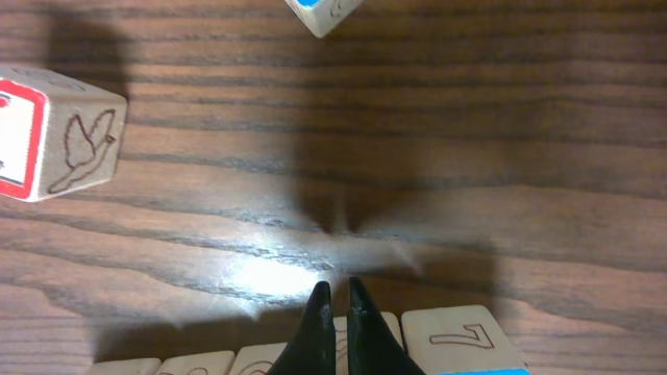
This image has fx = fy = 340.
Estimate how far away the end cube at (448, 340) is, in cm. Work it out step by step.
Real span ≈ 3.0 cm
Opposite edges: (404, 340), (508, 340)
Span in pixels = 508 - 404 = 104 px
Distance = focal length · real span / span in pixels = 340 · 3.0 / 104 = 9.8 cm
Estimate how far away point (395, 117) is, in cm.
10.7
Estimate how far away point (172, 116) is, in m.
0.111
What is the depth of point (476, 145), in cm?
10.7
